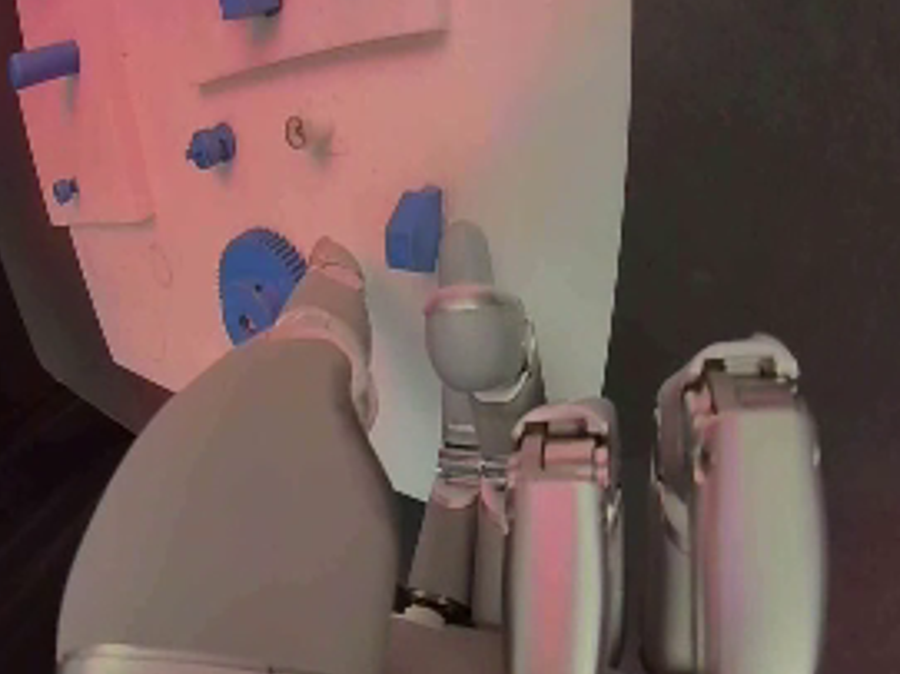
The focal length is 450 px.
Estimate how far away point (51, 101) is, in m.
0.224
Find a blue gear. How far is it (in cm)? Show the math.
Location: (260, 267)
Edges: (227, 324), (280, 235)
Span in pixels = √((280 - 227)² + (324 - 235)²) = 104 px
True span ≈ 4.3 cm
Depth = focal length · true span / span in pixels = 450 · 4.3 / 104 = 18.6 cm
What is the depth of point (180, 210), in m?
0.218
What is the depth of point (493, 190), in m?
0.138
